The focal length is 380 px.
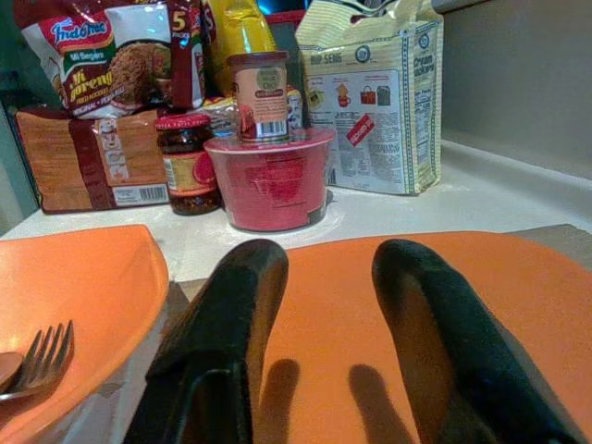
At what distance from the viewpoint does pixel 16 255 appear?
8.96 inches

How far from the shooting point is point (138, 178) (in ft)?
1.498

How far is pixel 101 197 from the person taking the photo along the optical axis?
460 millimetres

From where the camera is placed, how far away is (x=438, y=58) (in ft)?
1.316

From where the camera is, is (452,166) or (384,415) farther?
(452,166)

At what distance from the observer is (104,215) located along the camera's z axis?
45.4cm

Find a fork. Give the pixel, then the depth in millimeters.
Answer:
(36, 356), 203 millimeters

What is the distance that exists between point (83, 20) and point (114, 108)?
0.092 meters

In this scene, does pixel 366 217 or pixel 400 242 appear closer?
pixel 400 242

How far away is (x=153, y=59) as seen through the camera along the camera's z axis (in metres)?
0.412

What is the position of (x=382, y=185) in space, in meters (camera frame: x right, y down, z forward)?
(0.097, -0.042, 0.444)

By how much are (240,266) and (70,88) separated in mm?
452

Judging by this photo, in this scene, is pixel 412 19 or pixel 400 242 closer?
pixel 400 242

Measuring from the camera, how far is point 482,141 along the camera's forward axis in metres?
0.462

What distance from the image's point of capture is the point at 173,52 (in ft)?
1.359

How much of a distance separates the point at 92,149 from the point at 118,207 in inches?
2.98

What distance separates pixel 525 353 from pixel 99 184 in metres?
0.488

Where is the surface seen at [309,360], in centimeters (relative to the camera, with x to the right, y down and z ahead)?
(0.5, 7.1, 19.1)
